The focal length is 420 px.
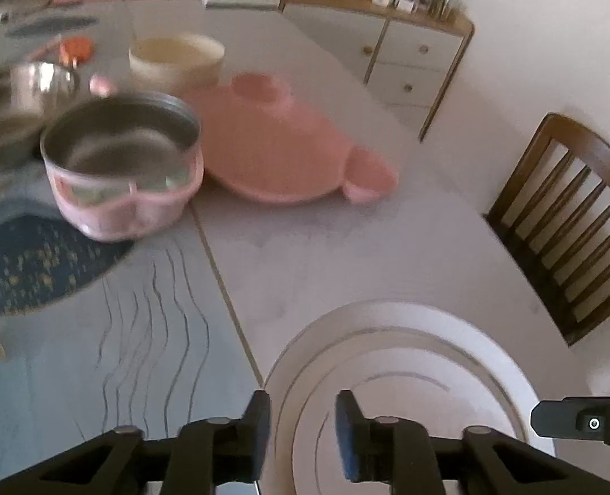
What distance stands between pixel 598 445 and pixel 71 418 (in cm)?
41.2

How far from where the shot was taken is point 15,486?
0.178ft

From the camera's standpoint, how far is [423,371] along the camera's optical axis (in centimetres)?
26.7

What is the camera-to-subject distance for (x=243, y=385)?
251 millimetres

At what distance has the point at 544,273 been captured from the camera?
3.084ft

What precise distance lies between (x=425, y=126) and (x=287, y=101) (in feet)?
3.291

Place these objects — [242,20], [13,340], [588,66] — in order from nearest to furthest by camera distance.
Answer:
1. [13,340]
2. [242,20]
3. [588,66]

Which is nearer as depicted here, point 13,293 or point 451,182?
point 13,293

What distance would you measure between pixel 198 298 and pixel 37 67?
0.339 meters

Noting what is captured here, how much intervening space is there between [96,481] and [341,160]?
1.236ft

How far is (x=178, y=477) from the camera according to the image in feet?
0.222

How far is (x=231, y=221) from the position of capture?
0.347 metres

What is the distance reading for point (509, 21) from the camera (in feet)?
3.162

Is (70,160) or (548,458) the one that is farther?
(70,160)

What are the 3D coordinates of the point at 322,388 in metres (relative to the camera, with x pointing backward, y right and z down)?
(-0.241, 0.010, 0.084)

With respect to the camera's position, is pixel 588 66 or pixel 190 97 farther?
pixel 588 66

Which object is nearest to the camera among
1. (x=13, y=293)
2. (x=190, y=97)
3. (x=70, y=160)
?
(x=13, y=293)

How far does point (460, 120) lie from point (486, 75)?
6.98 inches

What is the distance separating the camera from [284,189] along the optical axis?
0.376 m

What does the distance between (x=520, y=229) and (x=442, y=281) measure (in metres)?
0.802

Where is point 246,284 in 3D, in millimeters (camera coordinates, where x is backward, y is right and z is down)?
(-306, -43, 27)

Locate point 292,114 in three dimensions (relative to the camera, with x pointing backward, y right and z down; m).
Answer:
(-0.448, -0.013, -0.146)

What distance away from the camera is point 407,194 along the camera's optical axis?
1.428ft
